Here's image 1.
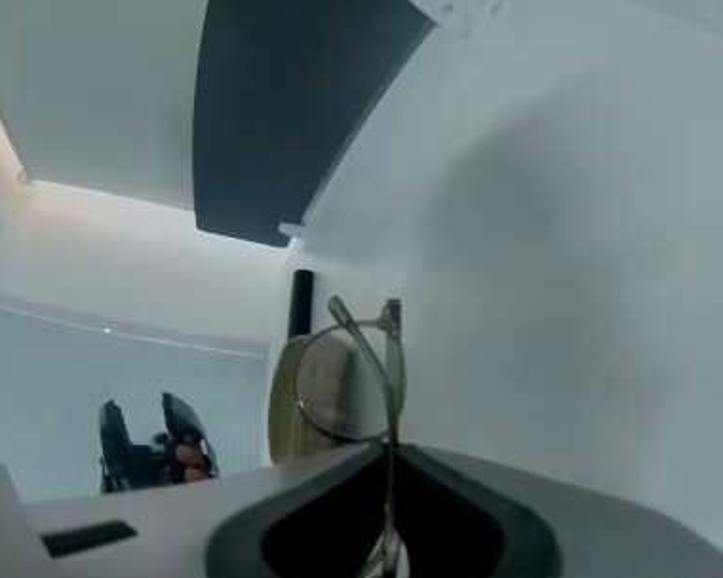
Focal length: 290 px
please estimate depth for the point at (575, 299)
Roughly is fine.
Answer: 11 cm.
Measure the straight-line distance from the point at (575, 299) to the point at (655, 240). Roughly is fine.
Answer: 4 cm.
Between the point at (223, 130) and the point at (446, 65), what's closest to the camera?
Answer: The point at (446, 65).
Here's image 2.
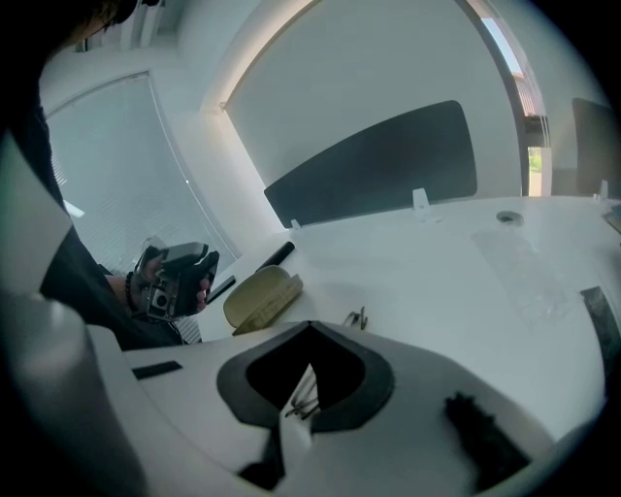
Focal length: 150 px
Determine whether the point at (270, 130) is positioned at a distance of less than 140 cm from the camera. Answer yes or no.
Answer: Yes.
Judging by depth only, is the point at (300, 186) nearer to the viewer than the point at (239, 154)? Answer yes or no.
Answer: Yes.
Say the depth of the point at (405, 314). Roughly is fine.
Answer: 17 cm.
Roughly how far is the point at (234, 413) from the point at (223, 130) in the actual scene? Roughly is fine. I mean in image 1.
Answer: 77 cm.
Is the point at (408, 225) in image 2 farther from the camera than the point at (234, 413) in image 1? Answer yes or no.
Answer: No.
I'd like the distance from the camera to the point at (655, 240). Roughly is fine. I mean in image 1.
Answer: 8 cm.
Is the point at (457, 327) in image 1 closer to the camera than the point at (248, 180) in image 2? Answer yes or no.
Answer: Yes.
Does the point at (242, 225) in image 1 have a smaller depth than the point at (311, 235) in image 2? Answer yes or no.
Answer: No.
